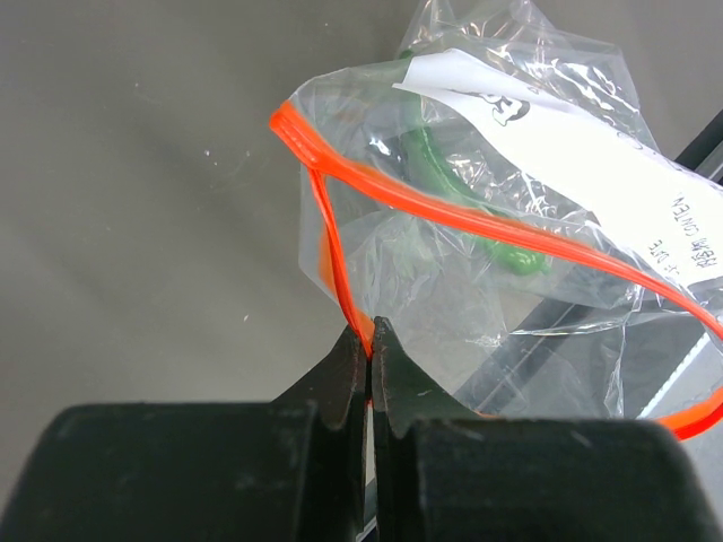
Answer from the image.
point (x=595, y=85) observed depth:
12.7 inches
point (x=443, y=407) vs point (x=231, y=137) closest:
Point (x=443, y=407)
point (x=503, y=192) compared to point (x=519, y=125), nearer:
Point (x=519, y=125)
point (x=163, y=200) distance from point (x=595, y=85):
12.1 inches
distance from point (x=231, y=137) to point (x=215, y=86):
1.0 inches
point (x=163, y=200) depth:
9.0 inches
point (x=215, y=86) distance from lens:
9.1 inches
